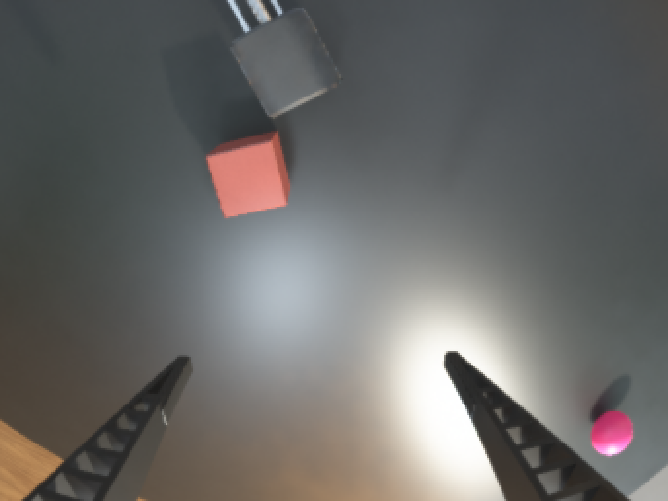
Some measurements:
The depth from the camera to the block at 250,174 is 13.4 cm.
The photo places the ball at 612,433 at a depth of 23.4 cm.
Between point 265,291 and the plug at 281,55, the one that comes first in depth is the plug at 281,55.
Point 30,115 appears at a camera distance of 13.7 cm.
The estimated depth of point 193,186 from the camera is 16.0 cm.
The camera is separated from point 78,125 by 14.2 cm.
